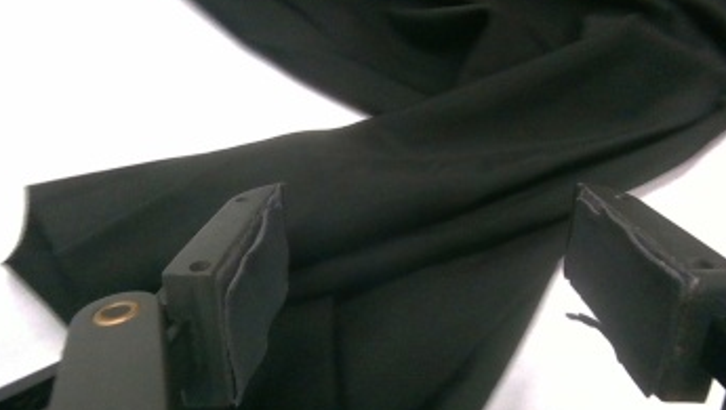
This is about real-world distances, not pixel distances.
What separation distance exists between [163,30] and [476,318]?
0.483 ft

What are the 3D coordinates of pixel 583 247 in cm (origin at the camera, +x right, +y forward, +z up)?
(4.4, 8.9, -0.8)

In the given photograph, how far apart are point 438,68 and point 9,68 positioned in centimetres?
14.5

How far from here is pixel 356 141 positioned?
139 mm

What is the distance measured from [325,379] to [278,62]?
0.115 m

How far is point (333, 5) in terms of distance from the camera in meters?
0.176

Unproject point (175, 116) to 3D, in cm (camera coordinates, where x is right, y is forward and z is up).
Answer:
(-6.1, 15.0, 2.9)

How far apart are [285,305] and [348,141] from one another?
0.182 feet

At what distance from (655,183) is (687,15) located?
0.099 m

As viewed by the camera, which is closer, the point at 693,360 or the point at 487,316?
the point at 693,360

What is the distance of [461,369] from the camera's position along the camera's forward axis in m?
0.119

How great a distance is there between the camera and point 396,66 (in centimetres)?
16.6

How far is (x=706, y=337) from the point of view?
6.4cm

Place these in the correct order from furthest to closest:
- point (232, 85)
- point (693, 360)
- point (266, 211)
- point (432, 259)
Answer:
1. point (232, 85)
2. point (432, 259)
3. point (266, 211)
4. point (693, 360)

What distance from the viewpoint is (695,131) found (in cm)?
16.9

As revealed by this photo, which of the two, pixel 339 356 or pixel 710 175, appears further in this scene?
pixel 710 175

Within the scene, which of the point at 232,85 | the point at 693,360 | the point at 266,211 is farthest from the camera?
the point at 232,85

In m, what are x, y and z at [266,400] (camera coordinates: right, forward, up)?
(-0.019, 0.094, -0.039)

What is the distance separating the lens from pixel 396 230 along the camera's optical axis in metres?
0.121

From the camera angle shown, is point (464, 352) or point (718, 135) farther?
point (718, 135)

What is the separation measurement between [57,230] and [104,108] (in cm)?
4.3

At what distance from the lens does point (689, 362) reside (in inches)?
2.58

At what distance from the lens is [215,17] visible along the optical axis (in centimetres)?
17.2
